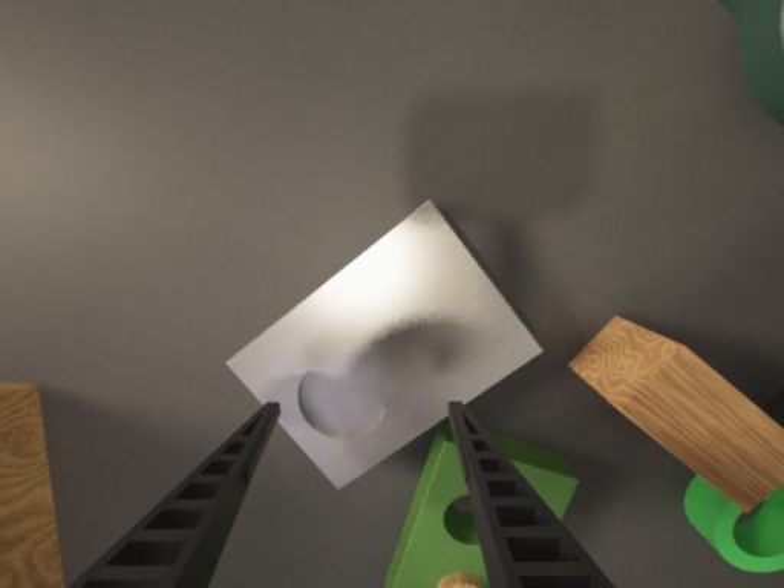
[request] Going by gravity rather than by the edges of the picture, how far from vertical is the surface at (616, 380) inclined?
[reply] about 0°
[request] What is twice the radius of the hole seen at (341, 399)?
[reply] about 4 cm
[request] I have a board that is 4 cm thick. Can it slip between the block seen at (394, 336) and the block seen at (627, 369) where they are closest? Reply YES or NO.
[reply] NO
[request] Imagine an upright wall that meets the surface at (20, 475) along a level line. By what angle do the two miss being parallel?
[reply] about 19°
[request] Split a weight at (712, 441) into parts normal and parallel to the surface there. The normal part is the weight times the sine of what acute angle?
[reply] about 90°
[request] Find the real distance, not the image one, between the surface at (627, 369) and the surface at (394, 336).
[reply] about 10 cm
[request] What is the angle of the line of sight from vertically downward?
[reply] about 11°
